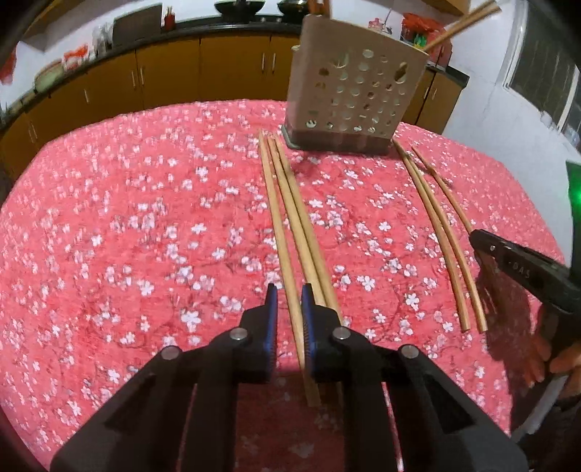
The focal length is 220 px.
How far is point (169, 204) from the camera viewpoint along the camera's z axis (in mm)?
159

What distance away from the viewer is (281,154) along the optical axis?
214 millimetres

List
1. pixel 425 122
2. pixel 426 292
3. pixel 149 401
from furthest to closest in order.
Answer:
pixel 425 122 → pixel 426 292 → pixel 149 401

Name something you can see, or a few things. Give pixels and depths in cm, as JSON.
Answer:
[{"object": "red floral tablecloth", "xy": [127, 218], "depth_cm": 14.6}, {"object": "beige perforated utensil holder", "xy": [354, 98], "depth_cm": 18.2}]

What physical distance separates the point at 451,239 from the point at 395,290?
9.6cm

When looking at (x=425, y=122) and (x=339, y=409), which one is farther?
(x=425, y=122)

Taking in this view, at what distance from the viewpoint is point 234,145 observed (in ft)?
0.71

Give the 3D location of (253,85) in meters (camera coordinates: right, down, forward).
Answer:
(-0.208, -0.875, 1.063)

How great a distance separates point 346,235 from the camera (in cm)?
16.3

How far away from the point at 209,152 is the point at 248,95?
1.18 meters

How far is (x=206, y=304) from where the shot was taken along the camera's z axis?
0.12 metres

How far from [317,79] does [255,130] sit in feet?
0.33

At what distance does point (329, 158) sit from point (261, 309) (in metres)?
0.18

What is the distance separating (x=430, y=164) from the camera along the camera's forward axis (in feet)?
0.87

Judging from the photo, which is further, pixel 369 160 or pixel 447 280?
pixel 369 160

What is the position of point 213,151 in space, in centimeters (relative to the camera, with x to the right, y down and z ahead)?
(-7.8, -8.8, 20.8)

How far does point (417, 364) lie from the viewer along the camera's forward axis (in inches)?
2.29

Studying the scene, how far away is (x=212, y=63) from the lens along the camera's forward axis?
2.907 feet
